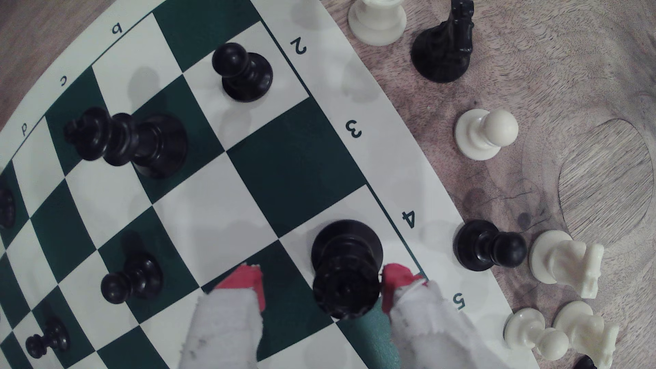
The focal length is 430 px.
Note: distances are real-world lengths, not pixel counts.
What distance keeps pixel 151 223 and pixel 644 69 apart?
0.238 metres

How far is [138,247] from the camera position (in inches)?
5.92

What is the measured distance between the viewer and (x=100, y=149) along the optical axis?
98mm

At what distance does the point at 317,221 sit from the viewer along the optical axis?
149 mm

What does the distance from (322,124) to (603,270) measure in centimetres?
13.5

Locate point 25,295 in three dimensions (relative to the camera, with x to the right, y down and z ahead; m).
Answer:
(-0.174, 0.056, 0.152)

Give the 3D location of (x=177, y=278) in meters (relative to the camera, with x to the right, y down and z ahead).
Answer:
(-0.065, 0.034, 0.150)

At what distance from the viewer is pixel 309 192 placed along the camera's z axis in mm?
149

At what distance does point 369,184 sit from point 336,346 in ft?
0.203

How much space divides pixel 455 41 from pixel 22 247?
0.219 metres

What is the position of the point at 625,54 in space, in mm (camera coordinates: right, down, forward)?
(135, -67, 146)

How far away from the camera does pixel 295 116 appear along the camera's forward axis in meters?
0.148

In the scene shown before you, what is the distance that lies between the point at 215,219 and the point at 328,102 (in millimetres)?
59

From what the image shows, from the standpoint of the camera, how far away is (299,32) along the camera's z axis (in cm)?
14.7

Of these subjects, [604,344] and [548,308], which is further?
[548,308]

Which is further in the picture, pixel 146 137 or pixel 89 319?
pixel 89 319

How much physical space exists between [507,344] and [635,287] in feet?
0.249

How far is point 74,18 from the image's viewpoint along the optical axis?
0.149m

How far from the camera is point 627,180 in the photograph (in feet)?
0.485

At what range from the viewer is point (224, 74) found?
0.123 metres

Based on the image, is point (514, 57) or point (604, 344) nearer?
point (604, 344)
